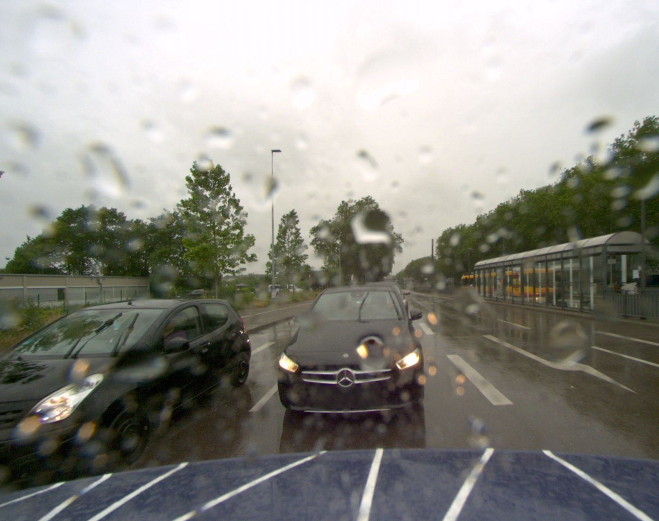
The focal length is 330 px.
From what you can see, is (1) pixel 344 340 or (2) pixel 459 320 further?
(2) pixel 459 320

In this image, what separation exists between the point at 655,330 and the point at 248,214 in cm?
1948

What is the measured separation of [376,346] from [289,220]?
94.0ft

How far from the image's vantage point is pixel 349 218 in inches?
2219

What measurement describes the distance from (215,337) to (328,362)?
2.51 m

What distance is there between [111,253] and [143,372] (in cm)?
6785

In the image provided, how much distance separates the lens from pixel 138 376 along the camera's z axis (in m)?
3.41

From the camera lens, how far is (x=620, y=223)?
1351 inches

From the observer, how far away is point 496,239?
6222 cm

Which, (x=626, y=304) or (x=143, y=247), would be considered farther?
(x=143, y=247)

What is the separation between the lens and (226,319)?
540 cm

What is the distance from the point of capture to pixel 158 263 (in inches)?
2291

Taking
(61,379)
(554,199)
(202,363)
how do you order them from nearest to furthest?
(61,379) → (202,363) → (554,199)

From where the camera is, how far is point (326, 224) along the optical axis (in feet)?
197

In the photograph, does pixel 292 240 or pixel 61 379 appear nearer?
pixel 61 379

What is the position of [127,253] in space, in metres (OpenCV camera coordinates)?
(-34.17, -0.87, 63.58)

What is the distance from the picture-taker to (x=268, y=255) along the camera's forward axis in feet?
104

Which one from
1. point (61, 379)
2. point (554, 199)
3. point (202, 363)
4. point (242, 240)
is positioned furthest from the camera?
point (554, 199)

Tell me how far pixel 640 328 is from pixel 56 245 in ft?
248

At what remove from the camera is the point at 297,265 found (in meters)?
32.9

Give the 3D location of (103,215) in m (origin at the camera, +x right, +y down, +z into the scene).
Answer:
(-37.44, -7.18, 63.27)

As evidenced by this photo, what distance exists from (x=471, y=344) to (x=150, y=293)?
206 feet

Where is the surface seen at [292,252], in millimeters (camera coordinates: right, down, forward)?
(-3165, -716, 31718)
